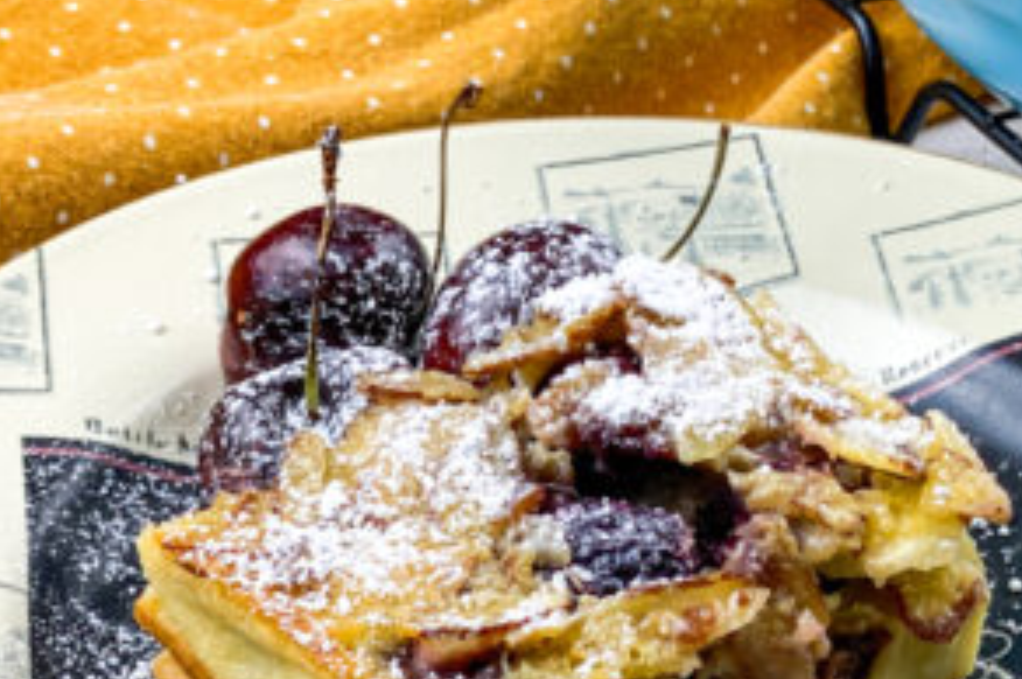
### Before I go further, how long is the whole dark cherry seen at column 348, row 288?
Around 28 mm long.

